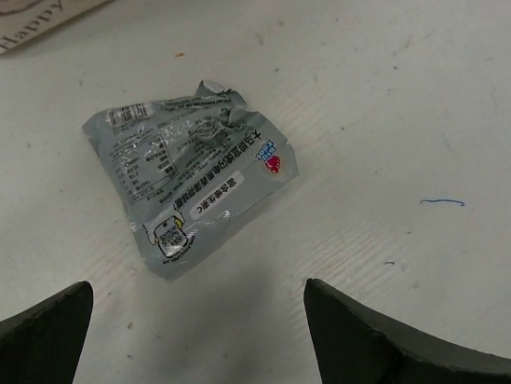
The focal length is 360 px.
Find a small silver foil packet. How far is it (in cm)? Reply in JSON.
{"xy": [185, 172], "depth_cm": 17.9}
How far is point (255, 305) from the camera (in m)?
0.19
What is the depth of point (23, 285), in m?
0.19
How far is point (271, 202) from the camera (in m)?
0.19
